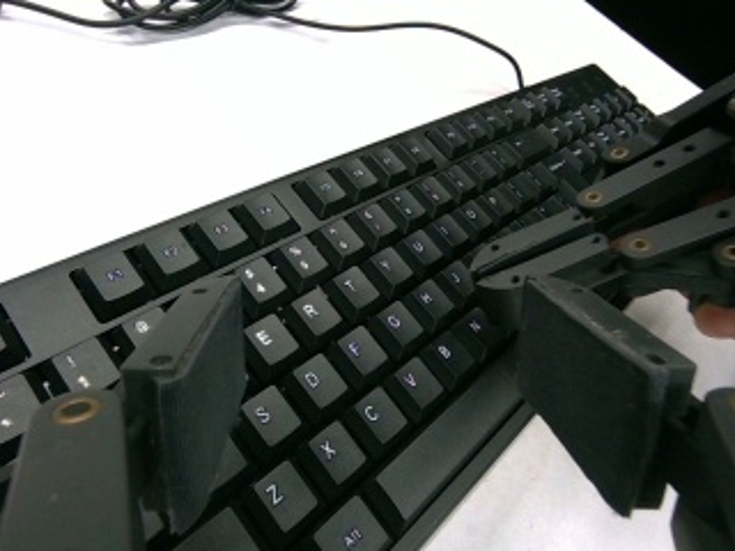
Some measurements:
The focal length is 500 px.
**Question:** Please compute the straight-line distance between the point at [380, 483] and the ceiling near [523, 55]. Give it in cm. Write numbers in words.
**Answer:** Not in frame

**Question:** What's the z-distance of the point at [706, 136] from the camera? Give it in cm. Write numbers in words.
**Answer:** Seventeen centimetres

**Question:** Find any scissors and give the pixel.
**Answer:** Not in frame

